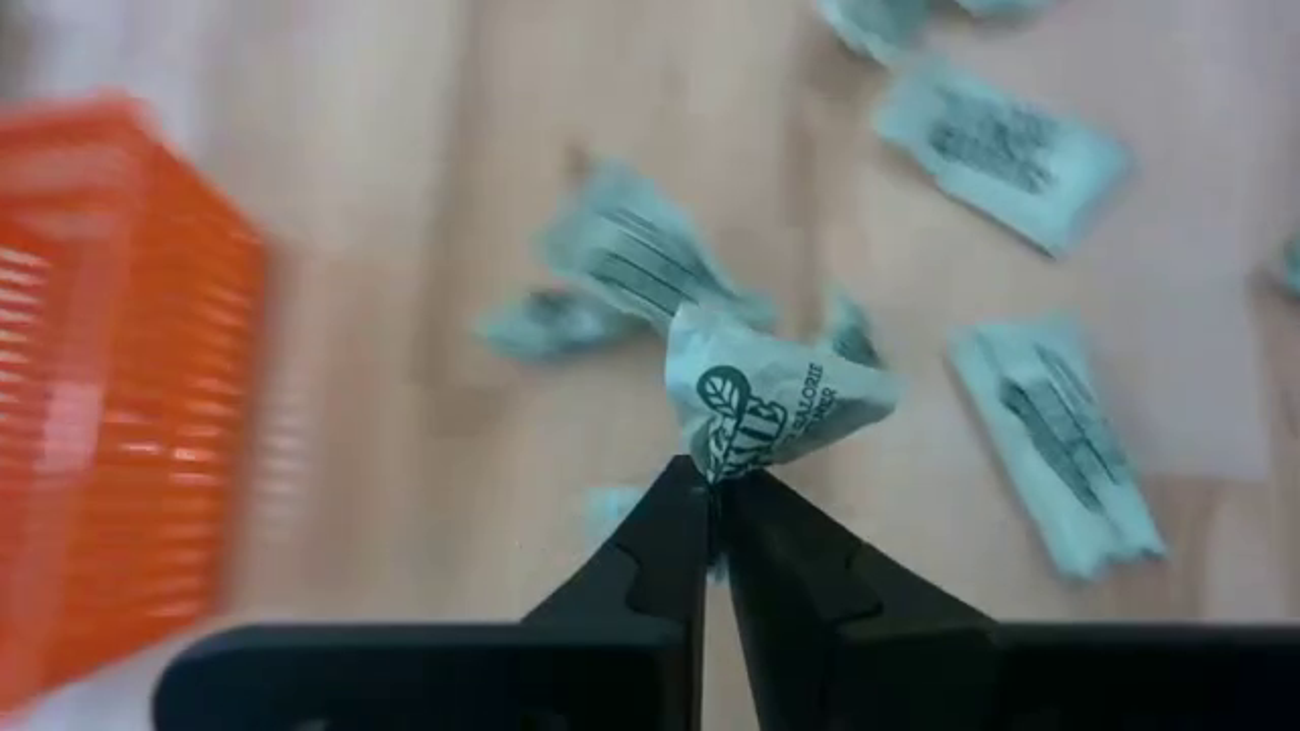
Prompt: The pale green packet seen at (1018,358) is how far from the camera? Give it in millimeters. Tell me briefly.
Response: The pale green packet seen at (1018,358) lies at roughly 158 mm from the camera.

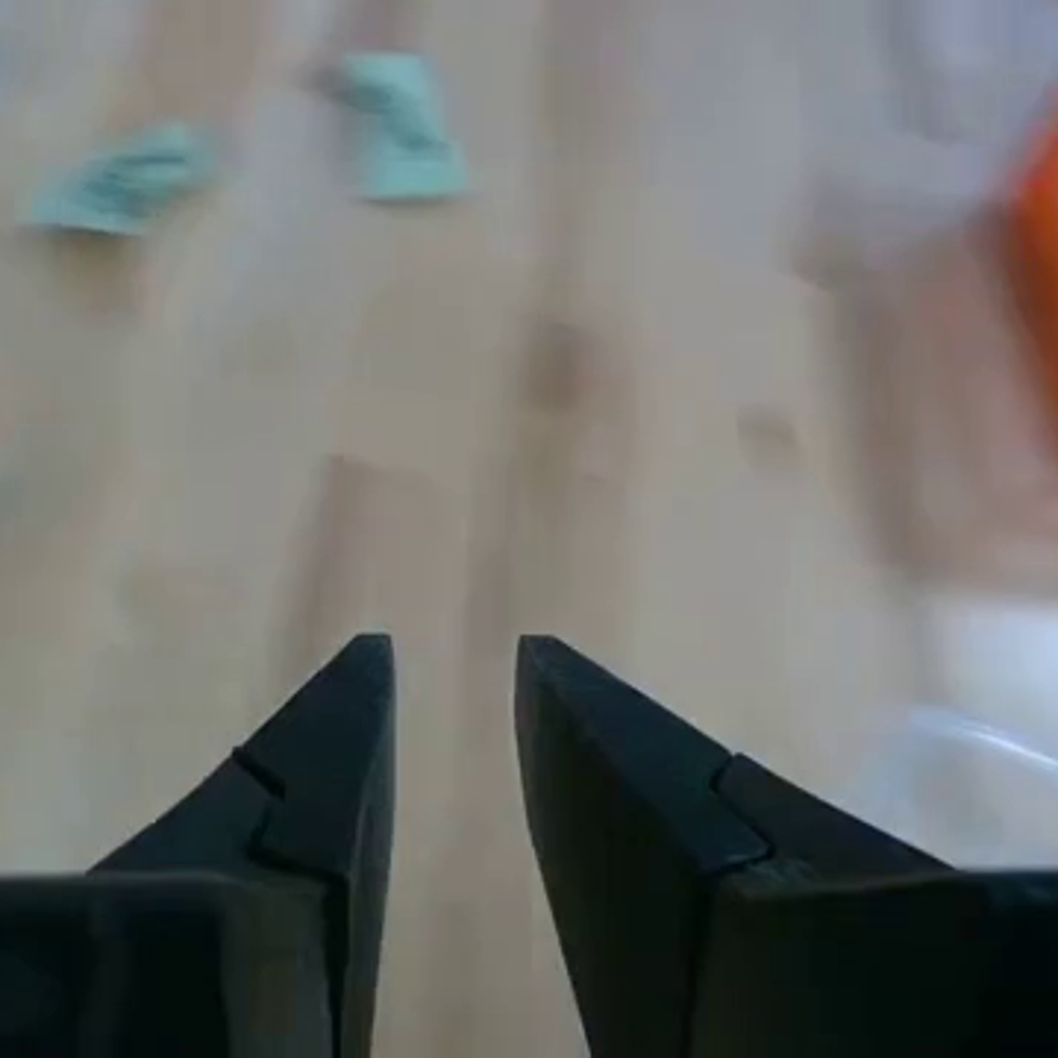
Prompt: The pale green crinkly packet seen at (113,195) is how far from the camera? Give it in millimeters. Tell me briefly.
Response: The pale green crinkly packet seen at (113,195) lies at roughly 250 mm from the camera.

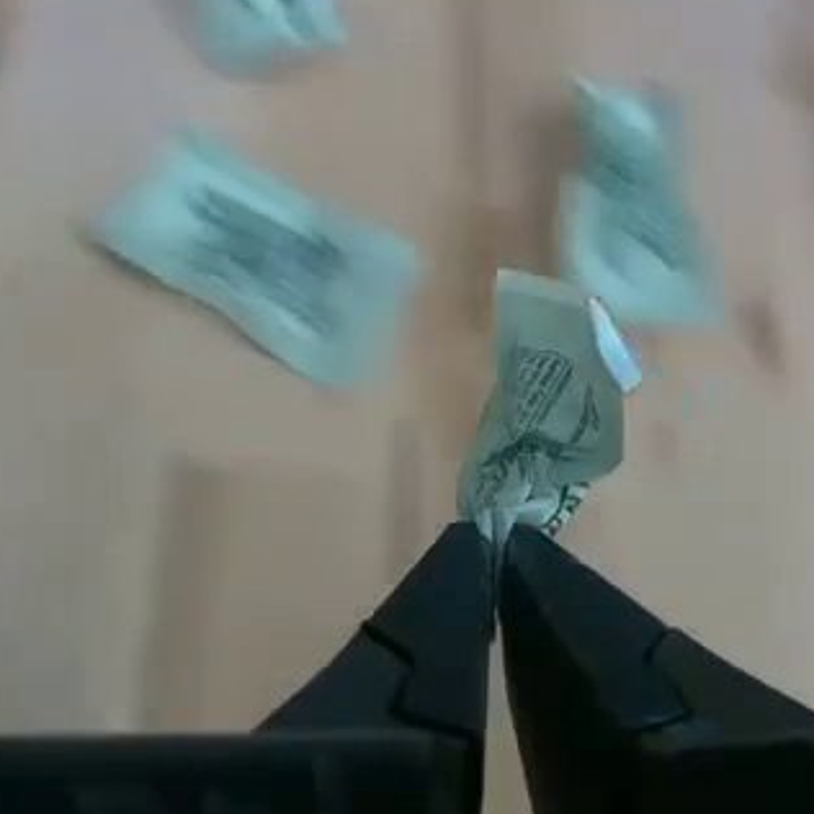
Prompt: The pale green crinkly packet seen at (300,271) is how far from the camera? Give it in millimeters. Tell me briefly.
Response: The pale green crinkly packet seen at (300,271) lies at roughly 169 mm from the camera.

